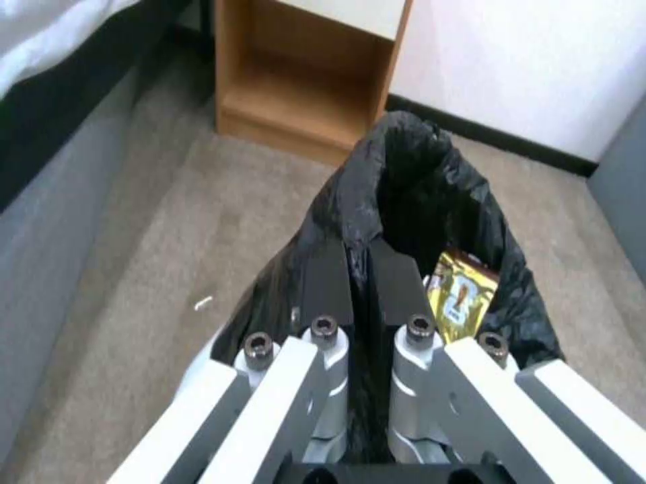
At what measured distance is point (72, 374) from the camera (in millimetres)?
475

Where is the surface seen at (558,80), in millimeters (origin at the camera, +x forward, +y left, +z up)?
(1017, -722, 384)

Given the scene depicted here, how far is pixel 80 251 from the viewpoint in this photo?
0.545m

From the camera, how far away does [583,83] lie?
1.014 meters

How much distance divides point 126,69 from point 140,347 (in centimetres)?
35.0

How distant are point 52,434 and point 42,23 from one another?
14.84 inches

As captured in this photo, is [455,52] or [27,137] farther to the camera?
[455,52]

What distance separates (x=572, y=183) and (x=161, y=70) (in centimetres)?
136.2

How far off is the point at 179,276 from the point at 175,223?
0.106m

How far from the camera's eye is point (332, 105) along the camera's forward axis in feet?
3.049

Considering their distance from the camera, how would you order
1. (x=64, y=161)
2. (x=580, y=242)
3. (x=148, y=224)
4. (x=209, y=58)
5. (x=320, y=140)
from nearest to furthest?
(x=64, y=161), (x=148, y=224), (x=320, y=140), (x=580, y=242), (x=209, y=58)

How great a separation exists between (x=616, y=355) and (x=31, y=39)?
1.062m

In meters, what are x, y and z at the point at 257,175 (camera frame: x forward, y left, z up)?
(0.798, 0.165, 0.127)

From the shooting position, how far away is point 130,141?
0.765 m

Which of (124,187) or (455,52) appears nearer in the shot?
(124,187)

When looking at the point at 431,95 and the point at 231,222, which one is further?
the point at 431,95

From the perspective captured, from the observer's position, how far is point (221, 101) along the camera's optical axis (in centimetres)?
81.3

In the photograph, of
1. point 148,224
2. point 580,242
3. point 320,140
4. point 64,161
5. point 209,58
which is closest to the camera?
point 64,161

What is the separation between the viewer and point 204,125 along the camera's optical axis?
86.0 centimetres

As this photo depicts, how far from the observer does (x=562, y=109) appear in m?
1.063

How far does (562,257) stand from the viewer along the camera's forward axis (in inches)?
35.14

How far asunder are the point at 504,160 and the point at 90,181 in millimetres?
1155

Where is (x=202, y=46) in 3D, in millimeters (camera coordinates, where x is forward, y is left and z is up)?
(1063, 399, 482)
